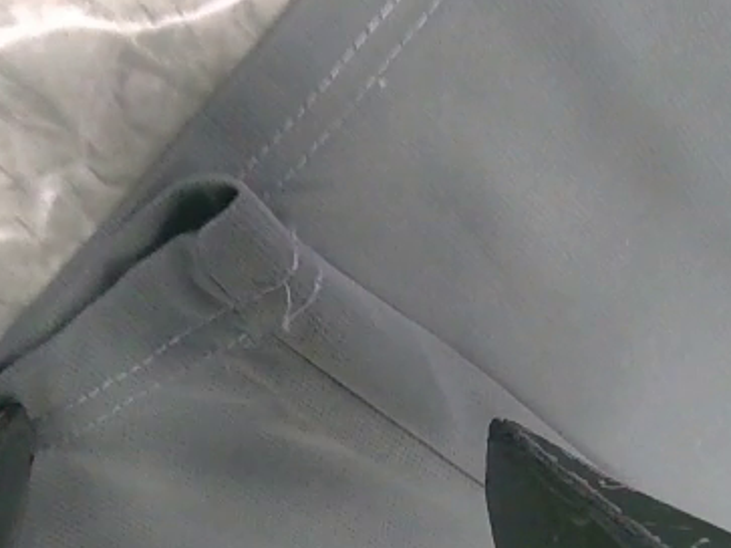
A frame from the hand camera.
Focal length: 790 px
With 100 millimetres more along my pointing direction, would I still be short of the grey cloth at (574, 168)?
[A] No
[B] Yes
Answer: [A] No
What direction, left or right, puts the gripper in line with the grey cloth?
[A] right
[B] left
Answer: [A] right
